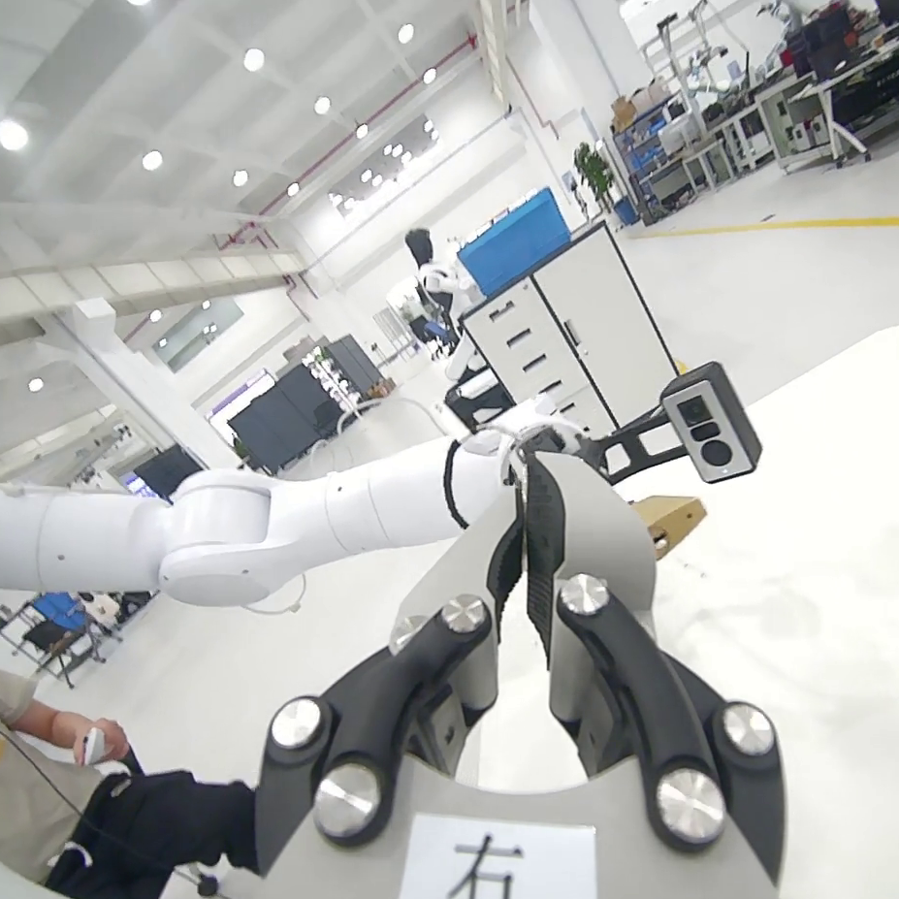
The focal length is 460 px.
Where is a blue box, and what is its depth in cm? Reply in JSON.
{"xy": [512, 240], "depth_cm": 188.4}
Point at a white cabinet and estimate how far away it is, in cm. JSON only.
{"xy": [578, 327], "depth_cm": 199.6}
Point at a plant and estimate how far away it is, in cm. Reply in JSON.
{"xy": [593, 174], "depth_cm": 568.6}
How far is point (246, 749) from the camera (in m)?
2.092
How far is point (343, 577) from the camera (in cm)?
314.2
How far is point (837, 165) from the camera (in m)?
3.677
